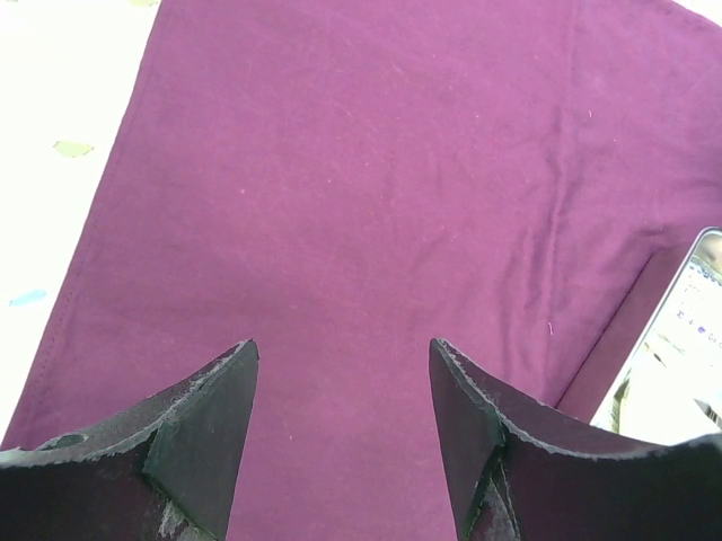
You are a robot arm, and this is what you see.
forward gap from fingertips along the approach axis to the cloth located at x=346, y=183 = 156 mm
